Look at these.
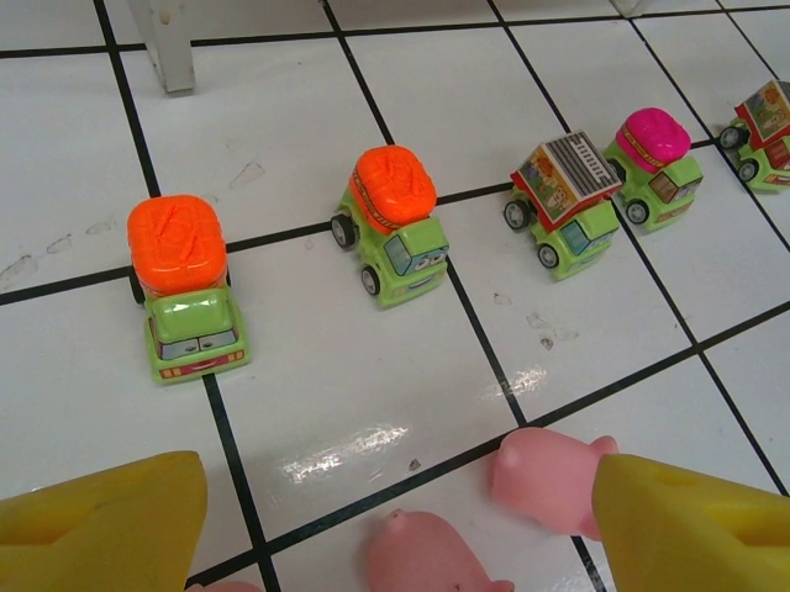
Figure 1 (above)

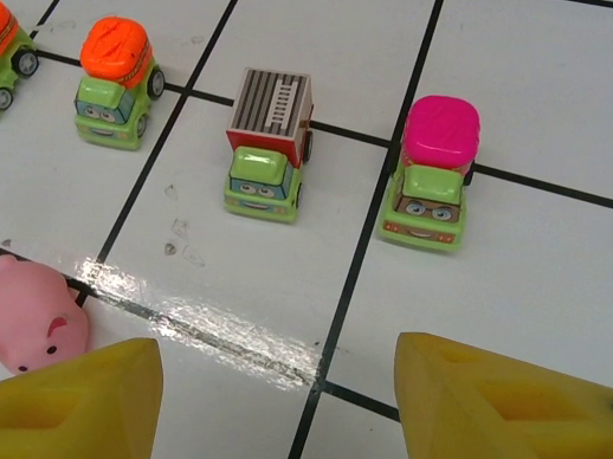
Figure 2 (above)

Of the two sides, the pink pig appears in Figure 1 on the right.
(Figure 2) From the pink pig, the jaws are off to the right as seen in the photo.
